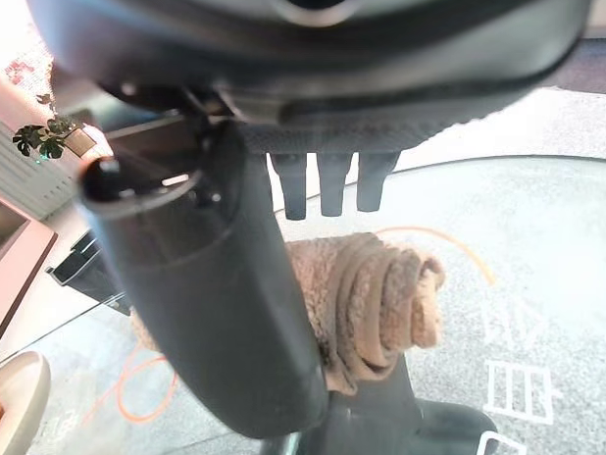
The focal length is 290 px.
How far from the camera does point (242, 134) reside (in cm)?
6.2

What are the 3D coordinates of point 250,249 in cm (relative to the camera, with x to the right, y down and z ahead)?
(-1.1, 0.5, 6.3)

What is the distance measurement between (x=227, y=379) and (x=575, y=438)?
128mm

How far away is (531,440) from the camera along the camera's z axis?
4.32 inches

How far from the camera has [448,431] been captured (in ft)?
0.406

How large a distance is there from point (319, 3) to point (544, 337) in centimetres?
16.0

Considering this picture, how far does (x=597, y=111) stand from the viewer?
647mm

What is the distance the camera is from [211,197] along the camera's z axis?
5.5cm

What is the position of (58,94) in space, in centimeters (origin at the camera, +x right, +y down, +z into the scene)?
(-4.3, -2.3, 5.2)

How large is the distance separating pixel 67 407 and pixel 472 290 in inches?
14.20

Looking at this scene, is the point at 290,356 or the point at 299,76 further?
the point at 290,356

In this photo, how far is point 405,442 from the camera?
0.129 metres

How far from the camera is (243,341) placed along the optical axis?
2.74 inches

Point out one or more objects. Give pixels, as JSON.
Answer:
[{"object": "cloth", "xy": [371, 304]}]

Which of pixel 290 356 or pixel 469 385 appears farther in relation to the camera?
pixel 469 385

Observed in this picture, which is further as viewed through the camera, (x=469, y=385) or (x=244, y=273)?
(x=469, y=385)

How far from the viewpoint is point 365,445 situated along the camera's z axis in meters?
0.135

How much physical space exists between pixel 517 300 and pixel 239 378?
142 millimetres
